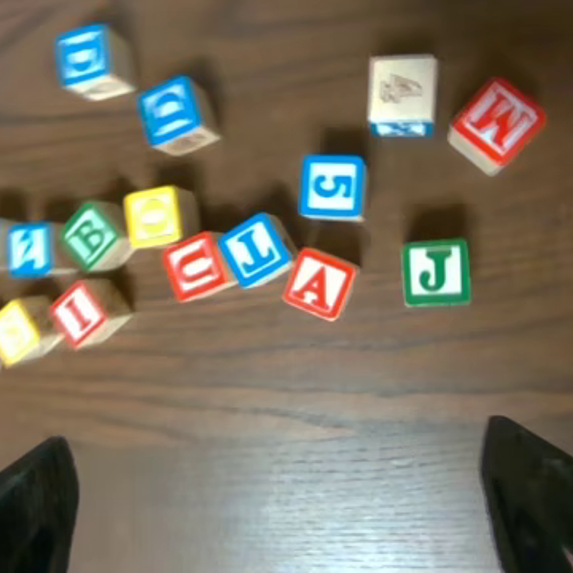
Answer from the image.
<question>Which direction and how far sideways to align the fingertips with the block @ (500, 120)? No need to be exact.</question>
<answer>0.11 m to the right.</answer>
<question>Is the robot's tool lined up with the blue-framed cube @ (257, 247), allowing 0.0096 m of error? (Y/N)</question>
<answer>N.</answer>
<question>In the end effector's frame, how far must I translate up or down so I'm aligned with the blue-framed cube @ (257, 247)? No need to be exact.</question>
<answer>0.02 m down.</answer>
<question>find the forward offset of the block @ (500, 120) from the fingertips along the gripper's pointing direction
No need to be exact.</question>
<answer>0.17 m.</answer>
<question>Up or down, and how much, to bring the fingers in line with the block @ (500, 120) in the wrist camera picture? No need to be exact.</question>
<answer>0.04 m up.</answer>
